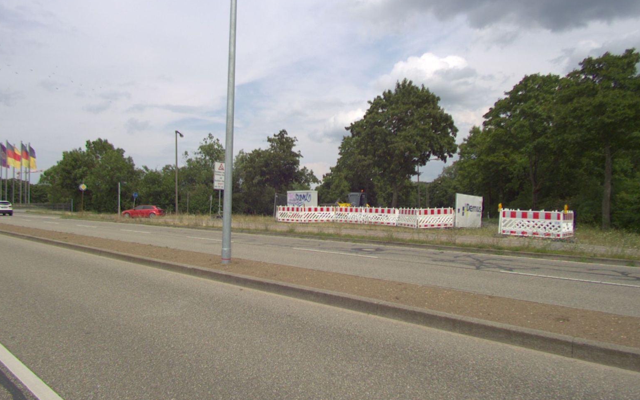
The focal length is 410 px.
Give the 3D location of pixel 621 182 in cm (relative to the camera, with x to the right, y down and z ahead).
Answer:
(2142, -123, 3135)

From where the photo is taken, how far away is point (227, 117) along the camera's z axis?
807 cm

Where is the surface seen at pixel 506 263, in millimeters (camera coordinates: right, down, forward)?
(4492, 1499, 10478)

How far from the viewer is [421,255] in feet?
40.0

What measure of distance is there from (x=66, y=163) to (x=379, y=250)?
53.1 metres

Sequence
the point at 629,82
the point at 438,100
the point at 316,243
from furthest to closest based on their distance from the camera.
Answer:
the point at 438,100 > the point at 629,82 > the point at 316,243

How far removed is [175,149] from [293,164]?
572 inches

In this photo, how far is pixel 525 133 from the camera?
44.3 meters

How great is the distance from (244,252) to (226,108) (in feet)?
16.1

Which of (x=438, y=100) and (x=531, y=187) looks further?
(x=531, y=187)

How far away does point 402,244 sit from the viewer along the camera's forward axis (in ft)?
49.2

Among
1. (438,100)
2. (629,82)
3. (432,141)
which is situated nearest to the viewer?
(629,82)

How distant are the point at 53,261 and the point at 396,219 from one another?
66.6ft

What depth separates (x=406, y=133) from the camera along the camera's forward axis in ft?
125

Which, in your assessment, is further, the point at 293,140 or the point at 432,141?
the point at 293,140

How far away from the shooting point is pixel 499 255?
12753mm

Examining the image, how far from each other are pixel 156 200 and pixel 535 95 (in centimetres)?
4230

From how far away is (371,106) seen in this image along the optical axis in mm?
44340

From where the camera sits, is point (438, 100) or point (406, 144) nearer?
point (406, 144)

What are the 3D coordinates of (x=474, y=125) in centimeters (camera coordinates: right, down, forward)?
(2416, -1151, 6700)

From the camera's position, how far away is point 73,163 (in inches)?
2078

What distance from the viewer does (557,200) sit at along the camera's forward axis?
3759 cm

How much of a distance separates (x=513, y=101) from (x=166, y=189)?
39466 mm
